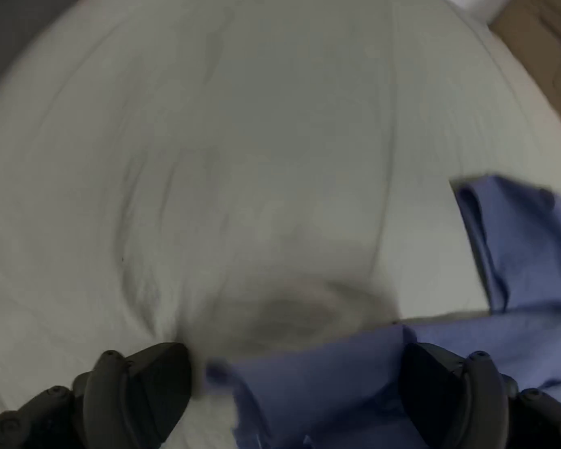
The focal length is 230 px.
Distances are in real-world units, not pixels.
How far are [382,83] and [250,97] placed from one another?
0.281 feet

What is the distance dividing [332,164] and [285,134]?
26 mm

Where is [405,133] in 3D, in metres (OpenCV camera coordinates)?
(0.069, -0.052, 0.110)

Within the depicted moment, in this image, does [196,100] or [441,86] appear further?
[441,86]

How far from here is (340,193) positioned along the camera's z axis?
0.320 feet

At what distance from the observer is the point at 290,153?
0.333 feet

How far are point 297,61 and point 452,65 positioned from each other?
170 mm

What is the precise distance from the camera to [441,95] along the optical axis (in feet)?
0.418

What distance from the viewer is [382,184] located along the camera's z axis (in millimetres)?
99

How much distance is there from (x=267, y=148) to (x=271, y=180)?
17 millimetres

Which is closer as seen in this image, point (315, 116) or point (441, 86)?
point (315, 116)

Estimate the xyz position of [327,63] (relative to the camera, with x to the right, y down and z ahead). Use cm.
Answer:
(2.8, -10.5, 12.4)

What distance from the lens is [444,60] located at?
15.0 centimetres

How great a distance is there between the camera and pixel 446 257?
0.092 meters

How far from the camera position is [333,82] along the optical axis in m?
0.118

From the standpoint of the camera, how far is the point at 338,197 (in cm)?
9.7

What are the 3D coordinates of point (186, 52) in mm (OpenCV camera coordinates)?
(-67, -120, 123)

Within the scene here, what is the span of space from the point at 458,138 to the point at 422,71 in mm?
70

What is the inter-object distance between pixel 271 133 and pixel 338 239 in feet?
0.190

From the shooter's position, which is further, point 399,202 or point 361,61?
point 361,61

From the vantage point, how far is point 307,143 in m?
0.103
